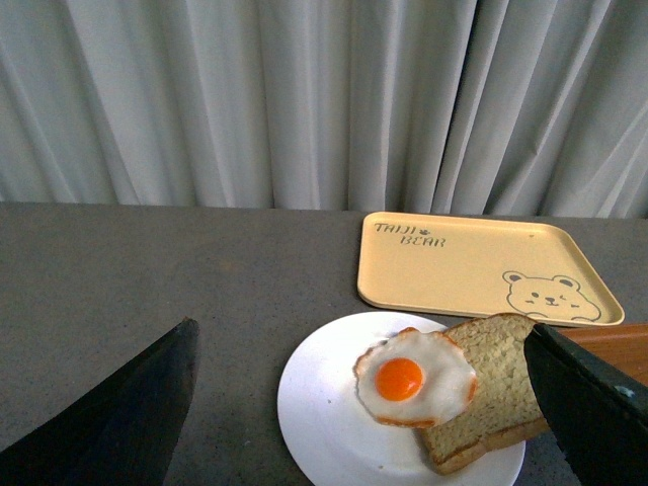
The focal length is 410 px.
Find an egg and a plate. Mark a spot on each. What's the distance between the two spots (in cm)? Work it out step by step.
Egg: at (417, 380), depth ≈ 33.3 cm
Plate: at (336, 442), depth ≈ 32.7 cm
Gap across the image ≈ 8.3 cm
Depth gap = 33.3 − 32.7 = 0.6 cm
Distance = √(gap across the image² + depth gap²) = √(8.3² + 0.6²) = 8.3 cm
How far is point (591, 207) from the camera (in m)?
0.677
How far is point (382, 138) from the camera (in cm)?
61.4
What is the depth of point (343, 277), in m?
0.532
